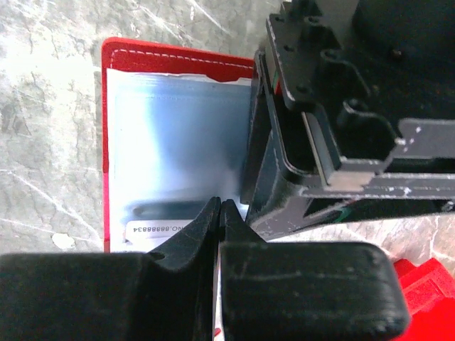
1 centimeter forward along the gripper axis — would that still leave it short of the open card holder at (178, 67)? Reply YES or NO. YES
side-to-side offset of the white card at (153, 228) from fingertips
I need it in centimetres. left: 3.8 centimeters
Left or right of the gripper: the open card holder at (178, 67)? left
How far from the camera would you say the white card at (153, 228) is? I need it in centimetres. 14.4 centimeters
